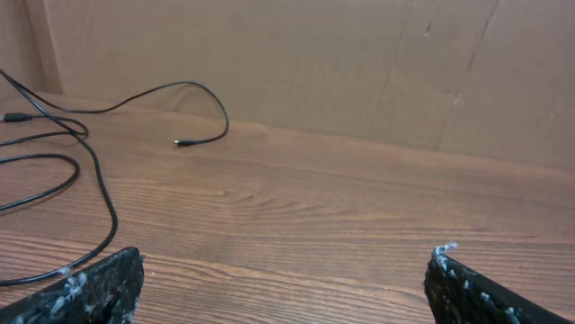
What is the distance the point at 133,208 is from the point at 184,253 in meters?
0.10

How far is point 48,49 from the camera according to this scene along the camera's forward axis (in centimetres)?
58.6

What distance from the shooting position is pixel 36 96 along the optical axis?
594mm

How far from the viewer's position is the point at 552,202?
492mm

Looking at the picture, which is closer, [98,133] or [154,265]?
[154,265]

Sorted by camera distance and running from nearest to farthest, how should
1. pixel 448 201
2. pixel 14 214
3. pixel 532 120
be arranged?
pixel 14 214 < pixel 448 201 < pixel 532 120

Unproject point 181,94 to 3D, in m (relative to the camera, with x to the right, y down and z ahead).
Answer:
(-0.222, -0.143, 0.609)

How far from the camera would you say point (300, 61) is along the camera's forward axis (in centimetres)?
56.4

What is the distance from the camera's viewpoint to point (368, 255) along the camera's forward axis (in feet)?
1.10

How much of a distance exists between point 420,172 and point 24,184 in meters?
0.60

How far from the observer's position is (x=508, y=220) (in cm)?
43.1

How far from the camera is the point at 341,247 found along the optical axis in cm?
34.1

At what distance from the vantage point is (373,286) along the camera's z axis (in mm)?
298

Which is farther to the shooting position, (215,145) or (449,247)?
(215,145)

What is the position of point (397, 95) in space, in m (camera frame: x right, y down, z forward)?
(0.218, -0.133, 0.582)

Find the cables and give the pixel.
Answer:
(112, 211)

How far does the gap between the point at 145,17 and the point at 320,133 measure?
40.6cm

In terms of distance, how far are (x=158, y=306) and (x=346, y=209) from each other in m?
0.26

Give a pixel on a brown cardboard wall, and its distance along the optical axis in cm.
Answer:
[360,62], 55.7 cm
